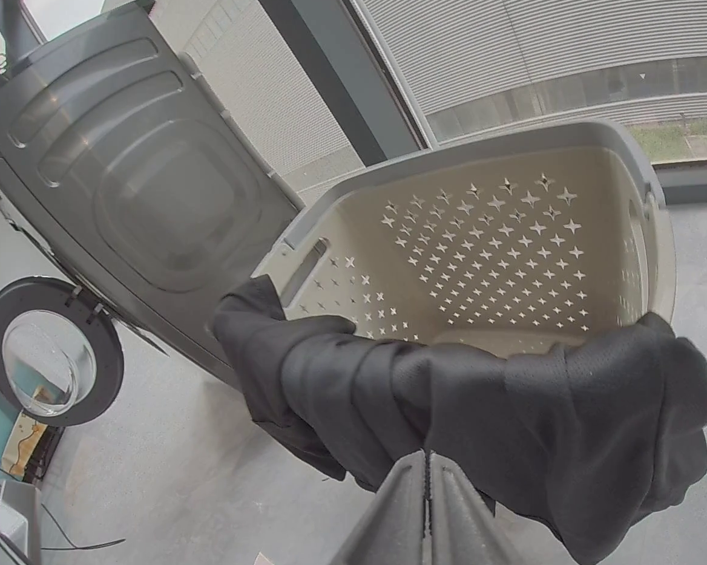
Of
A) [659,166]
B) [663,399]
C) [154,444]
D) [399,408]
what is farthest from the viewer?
[154,444]

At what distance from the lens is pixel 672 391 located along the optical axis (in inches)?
3.06

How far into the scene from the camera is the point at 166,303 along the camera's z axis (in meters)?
0.510

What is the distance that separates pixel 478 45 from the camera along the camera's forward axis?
1.683 ft

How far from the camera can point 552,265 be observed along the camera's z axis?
1.170 ft

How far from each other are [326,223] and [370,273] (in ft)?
0.342

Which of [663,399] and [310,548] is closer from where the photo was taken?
[663,399]

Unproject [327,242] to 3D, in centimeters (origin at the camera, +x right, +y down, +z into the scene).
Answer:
(-3.6, -5.5, 44.1)

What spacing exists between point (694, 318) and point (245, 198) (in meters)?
0.841

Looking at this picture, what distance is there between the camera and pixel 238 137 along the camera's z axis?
0.613 m

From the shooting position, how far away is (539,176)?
28.5cm

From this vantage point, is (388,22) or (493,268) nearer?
(493,268)

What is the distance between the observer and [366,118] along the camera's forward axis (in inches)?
24.01

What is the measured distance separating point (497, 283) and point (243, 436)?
2.359 feet

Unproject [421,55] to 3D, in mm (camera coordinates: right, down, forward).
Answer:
(127, -498, 587)

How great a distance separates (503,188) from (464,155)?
58mm

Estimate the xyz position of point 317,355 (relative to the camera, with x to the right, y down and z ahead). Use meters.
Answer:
(-0.028, 0.054, 0.234)

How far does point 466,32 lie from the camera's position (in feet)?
1.654

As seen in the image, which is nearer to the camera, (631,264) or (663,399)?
(663,399)

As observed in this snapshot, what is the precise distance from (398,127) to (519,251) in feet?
1.521

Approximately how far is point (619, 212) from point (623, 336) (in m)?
0.214

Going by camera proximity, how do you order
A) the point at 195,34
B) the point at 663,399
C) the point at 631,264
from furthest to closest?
the point at 195,34, the point at 631,264, the point at 663,399

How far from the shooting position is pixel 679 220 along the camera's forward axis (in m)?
0.417
